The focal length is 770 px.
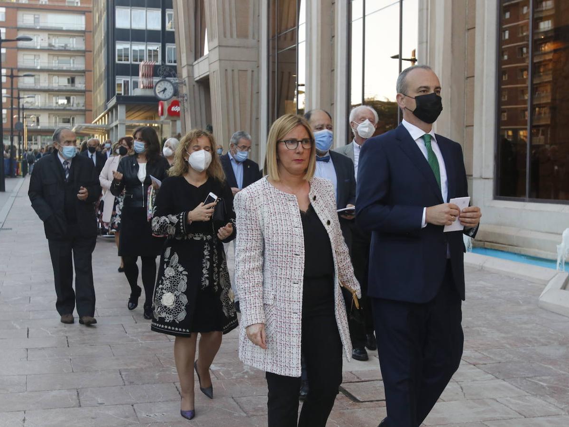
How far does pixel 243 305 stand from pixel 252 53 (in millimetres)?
24103

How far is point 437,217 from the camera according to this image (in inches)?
144

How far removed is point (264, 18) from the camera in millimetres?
25885

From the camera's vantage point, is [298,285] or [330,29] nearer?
[298,285]

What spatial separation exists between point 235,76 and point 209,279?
73.7 ft

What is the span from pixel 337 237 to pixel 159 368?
2949 mm

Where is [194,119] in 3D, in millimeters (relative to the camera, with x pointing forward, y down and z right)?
(32456, -3949, -3808)

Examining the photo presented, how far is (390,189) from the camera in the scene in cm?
390

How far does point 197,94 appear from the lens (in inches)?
1276

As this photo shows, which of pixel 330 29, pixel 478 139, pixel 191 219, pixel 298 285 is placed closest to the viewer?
pixel 298 285

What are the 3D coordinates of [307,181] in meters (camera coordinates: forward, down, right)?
(3.89, -0.16, 0.12)

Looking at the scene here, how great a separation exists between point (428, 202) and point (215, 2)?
24.5 meters

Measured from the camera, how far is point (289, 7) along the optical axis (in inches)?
915

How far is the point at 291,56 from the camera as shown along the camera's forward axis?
23.3m

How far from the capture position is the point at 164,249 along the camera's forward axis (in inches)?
210

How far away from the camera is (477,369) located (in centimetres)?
618

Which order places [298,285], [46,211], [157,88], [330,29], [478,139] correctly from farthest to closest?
1. [157,88]
2. [330,29]
3. [478,139]
4. [46,211]
5. [298,285]

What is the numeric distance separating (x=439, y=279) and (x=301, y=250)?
0.71 meters

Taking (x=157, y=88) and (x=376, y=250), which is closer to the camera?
(x=376, y=250)

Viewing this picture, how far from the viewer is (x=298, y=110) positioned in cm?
2295

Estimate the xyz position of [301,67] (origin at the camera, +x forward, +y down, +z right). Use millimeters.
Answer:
(22496, -4283, 493)

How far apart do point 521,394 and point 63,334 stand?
436 centimetres

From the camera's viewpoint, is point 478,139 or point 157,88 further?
point 157,88
